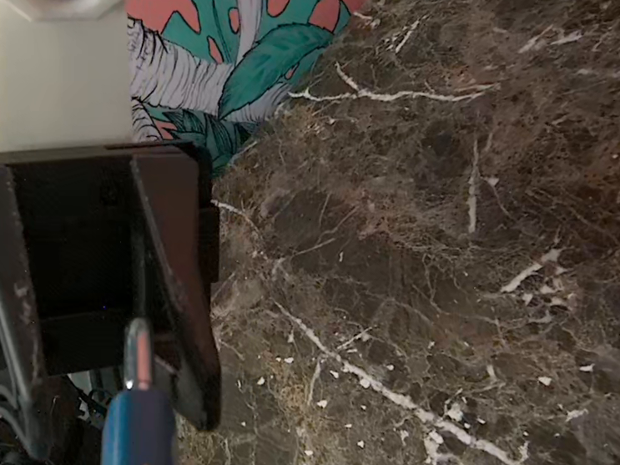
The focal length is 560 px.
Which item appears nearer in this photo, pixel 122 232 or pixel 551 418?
pixel 122 232

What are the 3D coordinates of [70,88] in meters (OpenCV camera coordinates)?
(-0.071, -0.041, 0.156)

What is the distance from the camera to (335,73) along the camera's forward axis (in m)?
0.694

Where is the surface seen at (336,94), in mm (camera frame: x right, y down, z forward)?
(21, -144, 670)

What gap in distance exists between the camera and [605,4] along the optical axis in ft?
1.650

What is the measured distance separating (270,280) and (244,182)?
0.175m

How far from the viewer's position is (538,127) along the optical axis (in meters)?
0.473

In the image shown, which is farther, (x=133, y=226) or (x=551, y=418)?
(x=551, y=418)

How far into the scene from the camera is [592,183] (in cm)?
42.3

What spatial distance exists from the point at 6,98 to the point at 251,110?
0.651m

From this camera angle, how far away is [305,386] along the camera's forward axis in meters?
0.461

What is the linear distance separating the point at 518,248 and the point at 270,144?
34.4 cm

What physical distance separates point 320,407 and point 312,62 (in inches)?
19.46

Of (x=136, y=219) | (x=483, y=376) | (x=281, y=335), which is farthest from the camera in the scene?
(x=281, y=335)

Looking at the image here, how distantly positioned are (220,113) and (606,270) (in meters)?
0.506

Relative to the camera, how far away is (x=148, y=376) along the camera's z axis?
0.098 metres

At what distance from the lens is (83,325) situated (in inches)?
6.63

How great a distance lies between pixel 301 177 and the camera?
2.036ft

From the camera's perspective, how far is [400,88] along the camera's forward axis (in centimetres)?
60.2

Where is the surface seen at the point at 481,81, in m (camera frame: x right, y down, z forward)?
(0.131, -0.119, 0.537)

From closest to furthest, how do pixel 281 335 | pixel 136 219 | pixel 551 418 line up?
pixel 136 219 → pixel 551 418 → pixel 281 335

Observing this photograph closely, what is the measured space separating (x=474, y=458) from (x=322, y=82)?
45.2 cm

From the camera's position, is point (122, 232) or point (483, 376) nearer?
point (122, 232)
